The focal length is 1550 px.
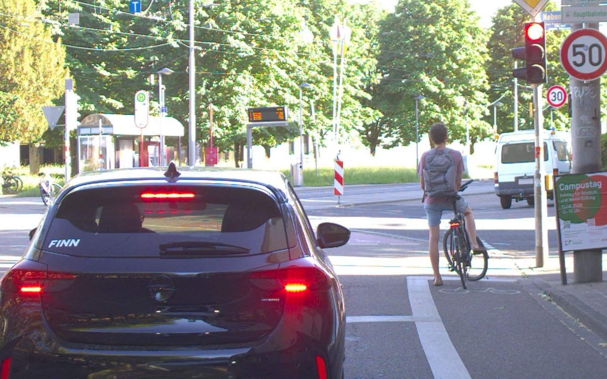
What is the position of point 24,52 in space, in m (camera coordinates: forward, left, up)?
(62.01, 11.20, 5.47)

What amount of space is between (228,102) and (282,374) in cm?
6936

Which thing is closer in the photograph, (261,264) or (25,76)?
(261,264)

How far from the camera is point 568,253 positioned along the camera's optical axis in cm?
2406

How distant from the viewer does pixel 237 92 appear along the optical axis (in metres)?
76.1

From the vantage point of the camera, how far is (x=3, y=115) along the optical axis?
2504 inches

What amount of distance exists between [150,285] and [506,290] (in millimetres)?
10867

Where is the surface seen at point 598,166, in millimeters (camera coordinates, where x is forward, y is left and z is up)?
(38881, -7350, 565)

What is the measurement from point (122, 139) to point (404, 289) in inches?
1666

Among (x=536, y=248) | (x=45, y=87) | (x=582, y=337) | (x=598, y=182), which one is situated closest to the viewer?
(x=582, y=337)

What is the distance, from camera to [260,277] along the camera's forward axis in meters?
7.02

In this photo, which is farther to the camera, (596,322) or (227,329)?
(596,322)

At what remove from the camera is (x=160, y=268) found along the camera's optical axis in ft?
22.9

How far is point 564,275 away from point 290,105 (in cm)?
5797

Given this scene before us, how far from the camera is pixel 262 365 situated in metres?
6.93

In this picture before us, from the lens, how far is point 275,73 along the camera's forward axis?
261ft

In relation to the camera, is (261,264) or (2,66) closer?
(261,264)

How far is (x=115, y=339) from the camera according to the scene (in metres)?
6.94

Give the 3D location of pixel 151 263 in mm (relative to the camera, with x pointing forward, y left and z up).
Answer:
(6991, 685, -332)

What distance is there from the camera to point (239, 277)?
699 cm

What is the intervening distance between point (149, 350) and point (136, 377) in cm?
14

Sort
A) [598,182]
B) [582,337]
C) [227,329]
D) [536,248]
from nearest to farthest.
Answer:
[227,329]
[582,337]
[536,248]
[598,182]

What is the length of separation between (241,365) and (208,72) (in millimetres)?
59853
